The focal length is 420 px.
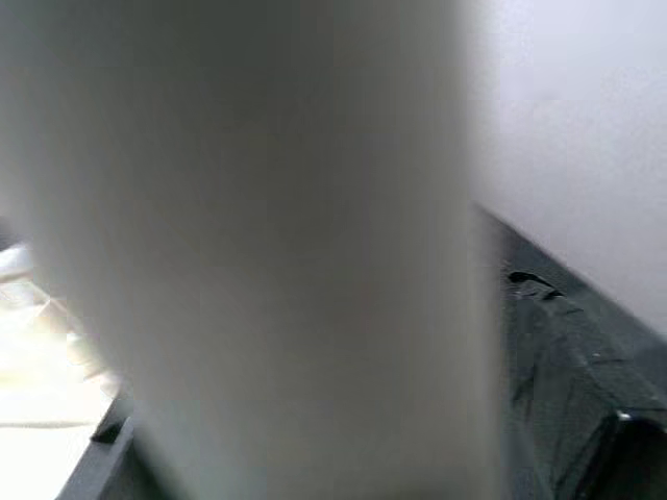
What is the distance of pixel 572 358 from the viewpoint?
6.0 cm

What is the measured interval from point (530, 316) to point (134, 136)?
6.4 cm

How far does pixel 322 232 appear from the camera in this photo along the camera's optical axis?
0.155 feet

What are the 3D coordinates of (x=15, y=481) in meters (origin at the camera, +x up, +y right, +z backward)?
(-0.147, -0.198, -0.260)

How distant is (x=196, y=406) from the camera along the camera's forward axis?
0.181 feet

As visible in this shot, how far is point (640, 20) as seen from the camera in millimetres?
274

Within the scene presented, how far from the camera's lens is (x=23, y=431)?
29.9 cm

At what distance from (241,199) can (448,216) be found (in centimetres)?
2.7

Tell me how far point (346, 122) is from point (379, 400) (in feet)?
0.119

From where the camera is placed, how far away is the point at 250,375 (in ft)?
0.175

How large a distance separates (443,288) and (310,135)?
0.027m

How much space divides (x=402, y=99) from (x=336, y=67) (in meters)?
0.011

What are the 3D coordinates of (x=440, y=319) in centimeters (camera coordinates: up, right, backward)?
(-1.0, 1.4, -5.6)

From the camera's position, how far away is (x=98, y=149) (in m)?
0.046

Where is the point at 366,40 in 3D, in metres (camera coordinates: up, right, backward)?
(0.023, 0.004, -0.047)

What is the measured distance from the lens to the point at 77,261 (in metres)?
0.053

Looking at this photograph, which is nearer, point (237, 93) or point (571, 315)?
point (237, 93)

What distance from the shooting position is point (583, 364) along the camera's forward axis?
59mm

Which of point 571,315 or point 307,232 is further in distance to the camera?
point 571,315

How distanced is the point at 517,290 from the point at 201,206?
0.059 metres
